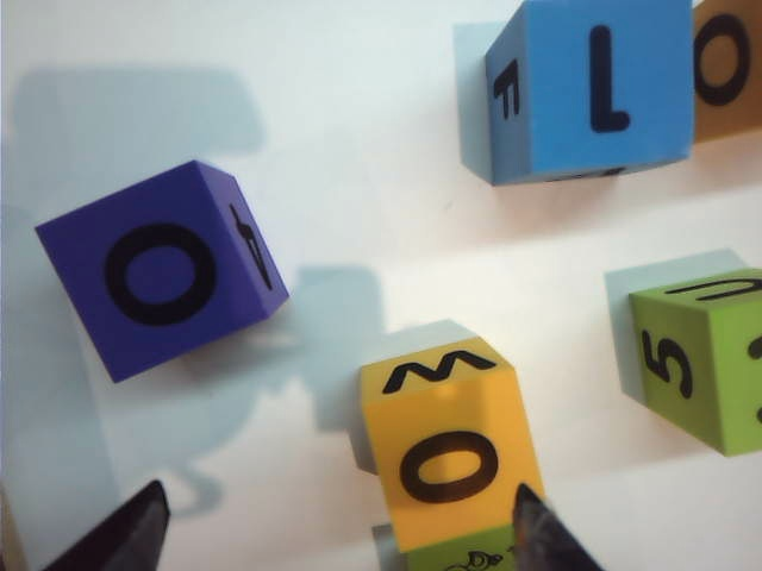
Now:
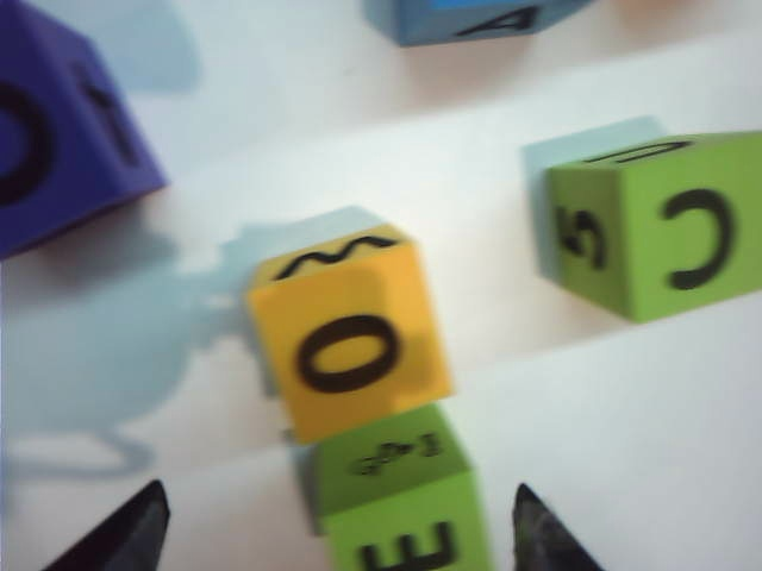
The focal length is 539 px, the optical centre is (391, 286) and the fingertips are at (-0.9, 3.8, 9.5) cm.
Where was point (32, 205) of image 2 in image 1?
[193, 324]
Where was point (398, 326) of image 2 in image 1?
[495, 444]
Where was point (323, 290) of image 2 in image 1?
[428, 406]
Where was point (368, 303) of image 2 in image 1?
[469, 421]
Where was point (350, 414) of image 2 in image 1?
[447, 524]
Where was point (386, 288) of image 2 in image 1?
[486, 408]
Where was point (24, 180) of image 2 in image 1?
[188, 303]
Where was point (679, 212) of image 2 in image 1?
out of view
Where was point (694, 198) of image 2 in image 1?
out of view
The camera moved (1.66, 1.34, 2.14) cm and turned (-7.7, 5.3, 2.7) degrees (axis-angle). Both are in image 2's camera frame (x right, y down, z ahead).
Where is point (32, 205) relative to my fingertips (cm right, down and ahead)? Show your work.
Match in image 1: (193, 324)
Lens distortion: small
With the camera's turn undone = (193, 324) rotated by (7.7, -5.3, -2.7) degrees = (135, 262)
Shift in x = 135 − 32 = 103 px
Pixels from centre = 135 − 391 = -256 px
Depth = (focal length × move right − pixels from centre × move ahead) ÷ shift = (539 × 1.66 − (-256) × 2.14) ÷ 103 = (894.74 − (-547.84)) ÷ 103 = 1442.58 ÷ 103 = 14.0 cm
Right of the camera = (x − centre x) × depth ÷ focal length = (32 − 391) × 14.0 ÷ 539 = -9.3 cm
Down from the camera = (y − centre y) × depth ÷ focal length = (205 − 286) × 14.0 ÷ 539 = -2.1 cm
Offset = (right, down, depth) − fingertips = (-9.3, -2.1, 14.0) − (-0.9, 3.8, 9.5) = (-8.4, -5.9, 4.5) cm
Between the fingers? no
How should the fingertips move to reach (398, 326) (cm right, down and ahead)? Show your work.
Match in image 1: (495, 444)
Lens distortion: small
With the camera's turn undone = (495, 444) rotated by (7.7, -5.3, -2.7) degrees = (447, 363)
Shift in x = 447 − 398 = 49 px
Pixels from centre = 447 − 391 = 56 px
Depth = (focal length × move right − pixels from centre × move ahead) ÷ shift = (539 × 1.66 − 56 × 2.14) ÷ 49 = (894.74 − 119.84) ÷ 49 = 774.9 ÷ 49 = 15.8 cm
Right of the camera = (x − centre x) × depth ÷ focal length = (398 − 391) × 15.8 ÷ 539 = 0.2 cm
Down from the camera = (y − centre y) × depth ÷ focal length = (326 − 286) × 15.8 ÷ 539 = 1.2 cm
Offset = (right, down, depth) − fingertips = (0.2, 1.2, 15.8) − (-0.9, 3.8, 9.5) = (1.1, -2.6, 6.3) cm
Between the fingers? no
